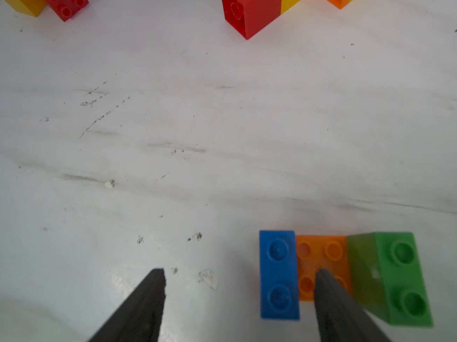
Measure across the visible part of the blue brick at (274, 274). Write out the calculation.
True span ≈ 1.5 cm
Edges: (260, 275), (297, 274)
Span in the image = √((297 − 260)² + (275 − 274)²) = 37 px
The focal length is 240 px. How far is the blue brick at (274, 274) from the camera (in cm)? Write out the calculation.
Depth = focal length × true span ÷ span in the image = 240 × 1.5 ÷ 37 = 9.7 cm
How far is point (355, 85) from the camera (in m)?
0.17
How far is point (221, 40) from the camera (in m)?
0.20
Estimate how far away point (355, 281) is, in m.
0.11
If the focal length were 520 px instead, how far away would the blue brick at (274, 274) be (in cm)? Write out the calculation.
Depth = focal length × true span ÷ span in the image = 520 × 1.5 ÷ 37 = 21.1 cm
